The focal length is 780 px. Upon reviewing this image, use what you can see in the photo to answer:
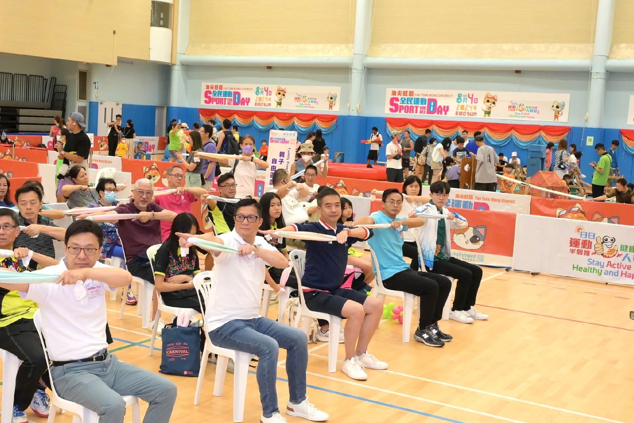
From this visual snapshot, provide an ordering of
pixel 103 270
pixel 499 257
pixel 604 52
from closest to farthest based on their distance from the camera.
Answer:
1. pixel 103 270
2. pixel 499 257
3. pixel 604 52

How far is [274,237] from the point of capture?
7.29 meters

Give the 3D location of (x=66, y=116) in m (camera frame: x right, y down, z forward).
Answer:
(-10.65, -4.05, 32.04)

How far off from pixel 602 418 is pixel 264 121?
83.0 feet

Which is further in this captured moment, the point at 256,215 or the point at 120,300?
the point at 120,300

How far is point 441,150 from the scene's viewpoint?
2275cm

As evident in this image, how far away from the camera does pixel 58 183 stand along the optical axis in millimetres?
13103

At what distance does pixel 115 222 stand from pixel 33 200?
1.77 meters

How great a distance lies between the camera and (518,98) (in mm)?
26727

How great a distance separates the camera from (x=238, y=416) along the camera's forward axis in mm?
6391

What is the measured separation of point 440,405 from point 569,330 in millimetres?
4163

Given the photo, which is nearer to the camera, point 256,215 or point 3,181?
point 256,215

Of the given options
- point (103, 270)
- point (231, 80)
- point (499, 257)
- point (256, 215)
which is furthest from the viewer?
point (231, 80)

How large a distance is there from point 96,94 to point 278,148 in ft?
63.5

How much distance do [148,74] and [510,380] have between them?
28139 mm

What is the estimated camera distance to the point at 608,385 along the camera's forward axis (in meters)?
8.49

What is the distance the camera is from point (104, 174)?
15.0m

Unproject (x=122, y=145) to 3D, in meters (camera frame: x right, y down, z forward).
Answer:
(-5.68, -1.92, 22.08)

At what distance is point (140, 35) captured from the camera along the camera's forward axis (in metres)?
31.6

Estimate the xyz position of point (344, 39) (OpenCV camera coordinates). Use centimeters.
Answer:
(96, -648, 2945)

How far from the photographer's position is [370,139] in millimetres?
28972

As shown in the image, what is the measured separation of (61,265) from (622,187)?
18.4 meters

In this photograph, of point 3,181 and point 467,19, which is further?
point 467,19
